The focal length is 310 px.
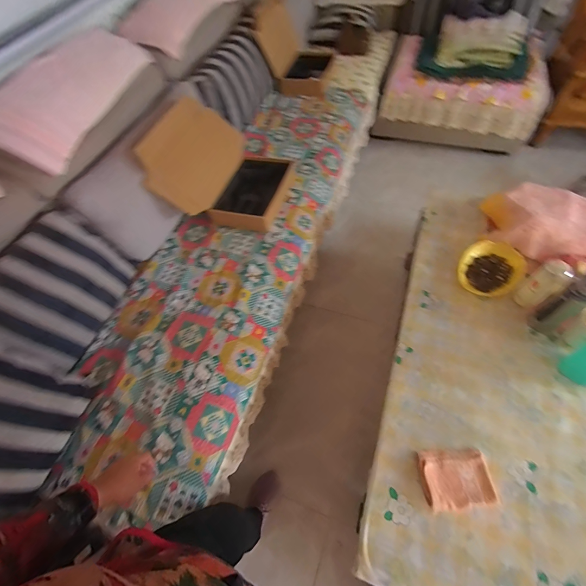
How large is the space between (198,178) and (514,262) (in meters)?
1.296

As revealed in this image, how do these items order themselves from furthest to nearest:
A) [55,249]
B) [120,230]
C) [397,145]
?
[397,145]
[120,230]
[55,249]

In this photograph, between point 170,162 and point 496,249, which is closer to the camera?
point 496,249

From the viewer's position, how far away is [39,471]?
0.828m

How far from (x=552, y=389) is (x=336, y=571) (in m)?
0.902

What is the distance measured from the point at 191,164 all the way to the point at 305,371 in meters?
1.068

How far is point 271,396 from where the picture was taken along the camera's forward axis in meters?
1.416

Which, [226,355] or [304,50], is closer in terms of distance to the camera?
[226,355]

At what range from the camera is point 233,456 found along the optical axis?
3.271 feet

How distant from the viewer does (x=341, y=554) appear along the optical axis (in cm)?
105.5

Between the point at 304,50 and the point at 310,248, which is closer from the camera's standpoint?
the point at 310,248

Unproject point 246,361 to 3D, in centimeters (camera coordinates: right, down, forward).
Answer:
(-15.6, 22.7, 102.0)

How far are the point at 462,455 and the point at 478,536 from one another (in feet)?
0.537

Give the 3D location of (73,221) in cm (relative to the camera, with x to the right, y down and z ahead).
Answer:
(-73.4, -24.0, 102.5)

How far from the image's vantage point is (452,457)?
0.773m

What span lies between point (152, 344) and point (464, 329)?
103.0 centimetres

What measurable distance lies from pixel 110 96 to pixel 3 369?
1.043 metres

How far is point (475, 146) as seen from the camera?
2129 millimetres

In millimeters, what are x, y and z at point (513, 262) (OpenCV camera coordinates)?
(742, -101, 1031)

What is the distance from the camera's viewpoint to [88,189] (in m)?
1.106

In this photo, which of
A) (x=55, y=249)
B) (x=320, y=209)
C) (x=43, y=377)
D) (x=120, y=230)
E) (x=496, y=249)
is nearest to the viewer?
(x=43, y=377)

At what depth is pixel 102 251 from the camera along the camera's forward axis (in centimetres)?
111.8

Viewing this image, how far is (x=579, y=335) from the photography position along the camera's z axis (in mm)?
856
